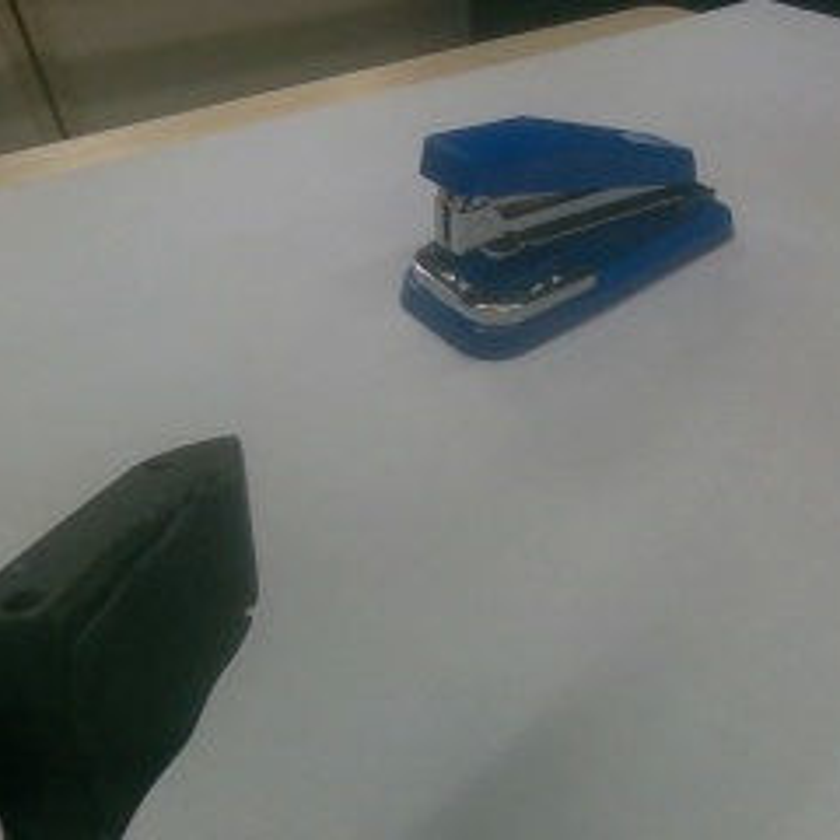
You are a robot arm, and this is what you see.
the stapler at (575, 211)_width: 6.8 cm
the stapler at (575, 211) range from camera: 26.4 cm
